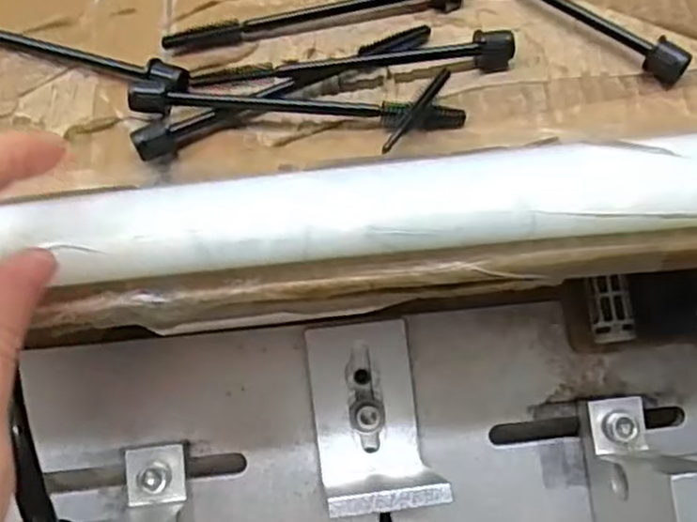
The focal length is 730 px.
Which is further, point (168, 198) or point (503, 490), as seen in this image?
point (503, 490)

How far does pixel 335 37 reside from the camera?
0.242 m

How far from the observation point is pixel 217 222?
0.197m

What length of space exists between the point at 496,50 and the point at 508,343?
11.2 cm

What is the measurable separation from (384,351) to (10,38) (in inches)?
6.63

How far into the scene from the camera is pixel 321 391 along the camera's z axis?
27.1cm

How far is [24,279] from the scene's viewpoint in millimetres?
176

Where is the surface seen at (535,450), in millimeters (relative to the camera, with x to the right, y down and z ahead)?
(71, 72, 277)

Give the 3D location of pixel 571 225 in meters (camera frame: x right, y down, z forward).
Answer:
(0.060, -0.010, 0.198)

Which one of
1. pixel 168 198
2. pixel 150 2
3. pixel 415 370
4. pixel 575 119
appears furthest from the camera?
pixel 415 370

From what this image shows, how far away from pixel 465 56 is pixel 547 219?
0.226 feet

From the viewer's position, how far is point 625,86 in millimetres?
229

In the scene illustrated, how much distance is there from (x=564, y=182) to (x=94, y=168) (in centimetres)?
13.8

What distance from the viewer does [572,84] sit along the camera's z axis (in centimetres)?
23.0

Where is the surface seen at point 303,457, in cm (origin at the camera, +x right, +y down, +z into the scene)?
(-1.7, 7.3, 27.1)

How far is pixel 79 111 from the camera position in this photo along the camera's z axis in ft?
0.763

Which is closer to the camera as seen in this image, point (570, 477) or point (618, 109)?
point (618, 109)

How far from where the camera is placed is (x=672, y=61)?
0.221m

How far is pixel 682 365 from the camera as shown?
285 millimetres

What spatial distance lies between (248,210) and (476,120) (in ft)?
0.253

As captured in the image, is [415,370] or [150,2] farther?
[415,370]

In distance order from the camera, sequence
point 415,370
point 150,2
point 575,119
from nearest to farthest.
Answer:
point 575,119, point 150,2, point 415,370

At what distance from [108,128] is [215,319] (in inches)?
2.81
